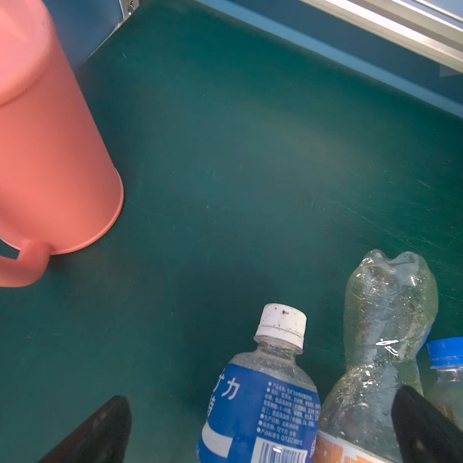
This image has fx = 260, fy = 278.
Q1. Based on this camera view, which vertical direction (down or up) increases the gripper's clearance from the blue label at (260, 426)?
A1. up

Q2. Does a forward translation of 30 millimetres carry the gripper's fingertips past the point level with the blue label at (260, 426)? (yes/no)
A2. Yes.

